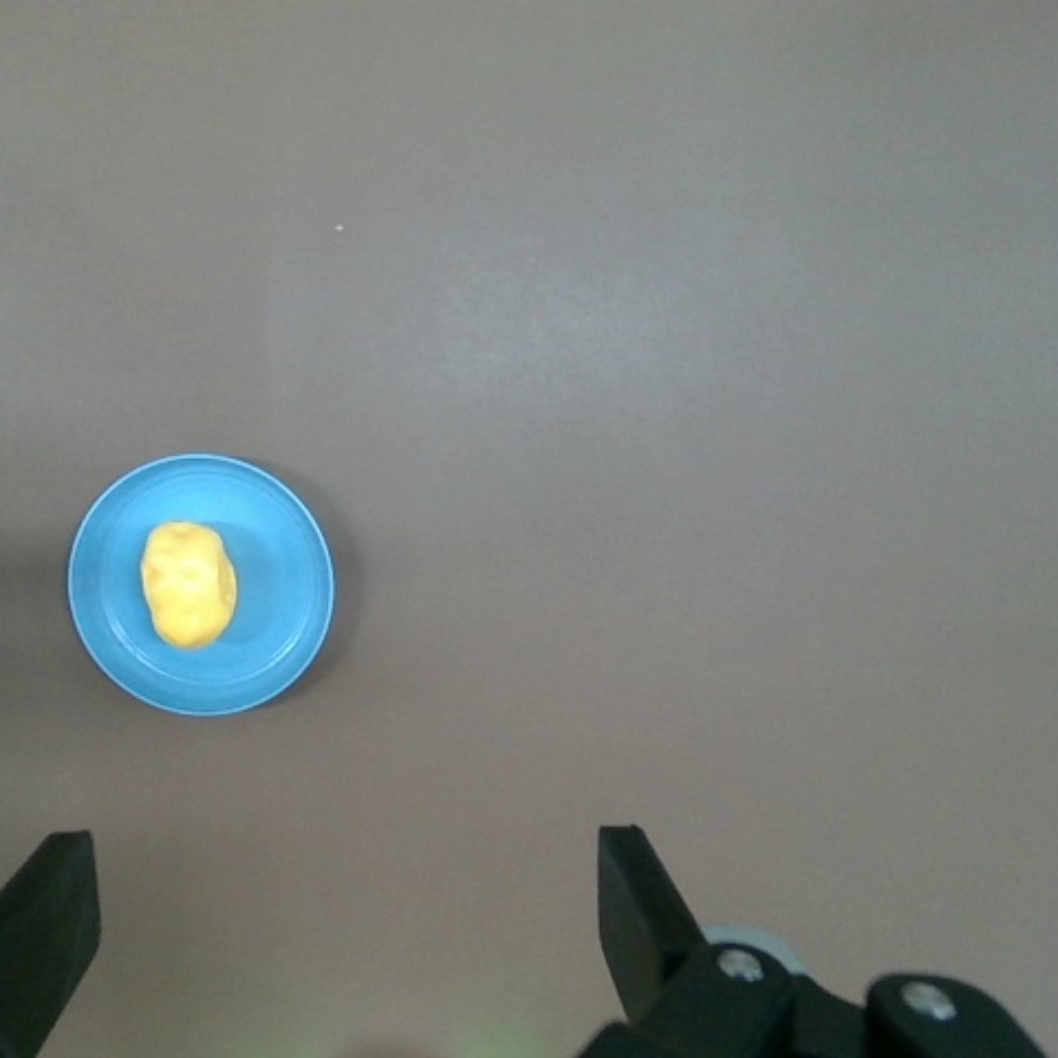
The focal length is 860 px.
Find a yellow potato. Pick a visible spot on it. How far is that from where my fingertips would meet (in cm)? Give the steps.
Where the fingertips would meet: at (348, 843), depth ≈ 16.4 cm
Yellow potato: at (186, 571), depth ≈ 60.1 cm
Ahead = object depth − fingertip depth = 60.1 − 16.4 = 43.7 cm
Right of the fingertips ≈ -14.3 cm
Down from the fingertips ≈ -3.2 cm
Total distance = √(ahead² + right² + down²) = √(43.7² + (-14.3)² + (-3.2)²) = 46.1 cm
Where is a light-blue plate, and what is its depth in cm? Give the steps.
Location: (274, 541)
Edge pixels: (69, 585), (333, 585)
Span in the image = 333 − 69 = 264 px
Real span ≈ 19.9 cm
Distance = focal length × real span ÷ span in the image = 860 × 19.9 ÷ 264 = 64.8 cm
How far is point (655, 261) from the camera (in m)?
0.627
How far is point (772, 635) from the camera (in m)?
0.662
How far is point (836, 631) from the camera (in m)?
0.661
